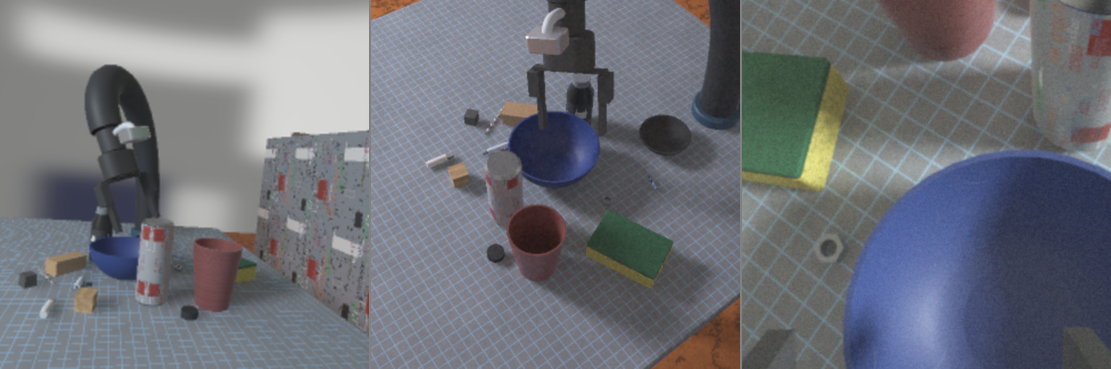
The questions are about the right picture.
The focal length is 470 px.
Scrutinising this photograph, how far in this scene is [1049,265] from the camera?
243mm

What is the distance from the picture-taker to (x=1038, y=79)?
0.208 m

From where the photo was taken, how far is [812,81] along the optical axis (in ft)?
0.882

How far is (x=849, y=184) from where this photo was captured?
0.286 metres

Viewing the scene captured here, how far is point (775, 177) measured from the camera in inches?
10.63

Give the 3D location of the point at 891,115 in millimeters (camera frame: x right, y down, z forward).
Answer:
(-21, -42, 292)

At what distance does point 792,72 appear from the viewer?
0.898ft

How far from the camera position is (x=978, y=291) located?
249 millimetres

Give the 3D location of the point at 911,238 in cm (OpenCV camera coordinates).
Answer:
(-0.7, 2.7, 23.4)

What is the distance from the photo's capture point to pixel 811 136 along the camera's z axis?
0.867ft

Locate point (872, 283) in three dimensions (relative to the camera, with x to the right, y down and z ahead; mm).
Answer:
(-26, 46, 221)

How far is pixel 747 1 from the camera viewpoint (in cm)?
34.2
